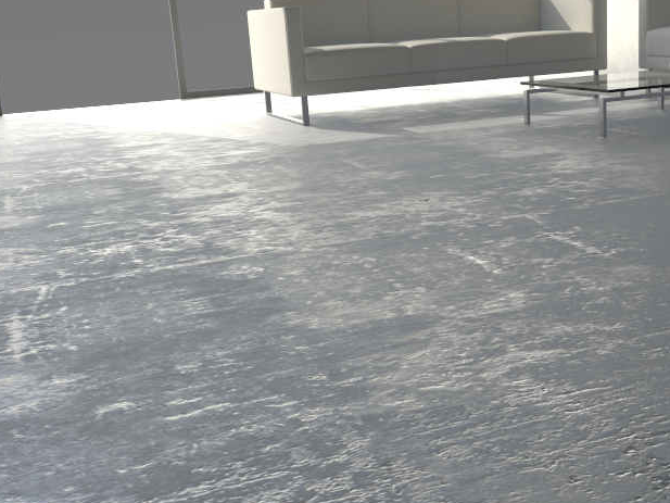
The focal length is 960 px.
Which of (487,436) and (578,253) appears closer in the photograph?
(487,436)

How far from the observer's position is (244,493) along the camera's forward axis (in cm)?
115

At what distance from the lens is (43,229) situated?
110 inches

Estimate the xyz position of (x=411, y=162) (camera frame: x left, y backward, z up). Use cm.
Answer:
(-28, -354, 33)

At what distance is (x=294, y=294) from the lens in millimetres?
1952

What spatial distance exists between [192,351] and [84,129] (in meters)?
4.11

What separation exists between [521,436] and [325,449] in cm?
25

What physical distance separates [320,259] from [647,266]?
2.41 feet

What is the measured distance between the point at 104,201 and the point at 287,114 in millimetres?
2557

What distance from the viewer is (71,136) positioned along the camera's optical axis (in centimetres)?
523

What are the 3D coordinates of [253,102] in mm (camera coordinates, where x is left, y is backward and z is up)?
(544, -6590, 1003)

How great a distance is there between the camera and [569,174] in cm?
306

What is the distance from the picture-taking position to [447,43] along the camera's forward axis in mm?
5098

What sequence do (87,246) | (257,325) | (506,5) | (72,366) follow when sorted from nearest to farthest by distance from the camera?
(72,366), (257,325), (87,246), (506,5)

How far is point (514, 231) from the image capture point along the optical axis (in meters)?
2.34

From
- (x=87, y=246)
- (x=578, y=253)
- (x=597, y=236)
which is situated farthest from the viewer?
(x=87, y=246)

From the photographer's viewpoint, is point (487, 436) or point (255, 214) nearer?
point (487, 436)

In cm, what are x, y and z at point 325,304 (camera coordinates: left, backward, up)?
(2, -187, -10)

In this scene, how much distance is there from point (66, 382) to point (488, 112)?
3794 mm

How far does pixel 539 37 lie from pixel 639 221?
3.13 metres

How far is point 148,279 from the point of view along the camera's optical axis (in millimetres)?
2164

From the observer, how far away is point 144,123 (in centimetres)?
567

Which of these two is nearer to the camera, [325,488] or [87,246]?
[325,488]
